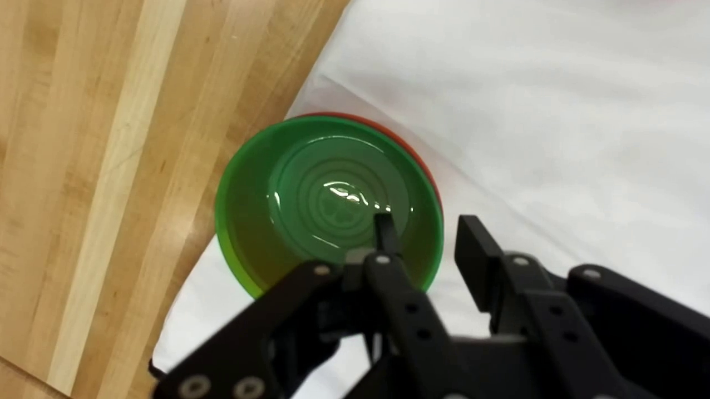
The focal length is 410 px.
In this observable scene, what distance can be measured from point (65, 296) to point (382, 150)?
317 millimetres

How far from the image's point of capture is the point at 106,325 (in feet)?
1.175

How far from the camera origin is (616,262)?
0.241 meters

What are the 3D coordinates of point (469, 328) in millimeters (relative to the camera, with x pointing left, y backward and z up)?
(-77, -275, -87)

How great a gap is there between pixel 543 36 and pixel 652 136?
80mm

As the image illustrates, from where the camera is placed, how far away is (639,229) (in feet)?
0.765

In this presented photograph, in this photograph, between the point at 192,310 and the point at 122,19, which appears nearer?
the point at 122,19

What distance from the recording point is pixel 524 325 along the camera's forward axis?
0.099 meters

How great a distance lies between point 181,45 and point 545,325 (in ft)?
0.870

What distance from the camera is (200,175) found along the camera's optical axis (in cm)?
29.2

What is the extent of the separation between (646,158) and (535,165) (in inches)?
2.23

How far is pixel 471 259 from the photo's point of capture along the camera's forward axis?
0.503ft

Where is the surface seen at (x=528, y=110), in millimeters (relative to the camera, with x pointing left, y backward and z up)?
(-96, -227, 50)

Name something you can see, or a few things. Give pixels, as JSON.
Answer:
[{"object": "translucent green bowl", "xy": [243, 183]}]

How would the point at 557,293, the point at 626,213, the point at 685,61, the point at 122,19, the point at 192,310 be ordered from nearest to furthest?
the point at 557,293, the point at 685,61, the point at 626,213, the point at 122,19, the point at 192,310

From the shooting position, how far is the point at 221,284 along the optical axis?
12.16 inches

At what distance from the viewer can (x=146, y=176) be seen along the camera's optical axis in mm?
301

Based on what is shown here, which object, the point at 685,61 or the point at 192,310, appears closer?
the point at 685,61
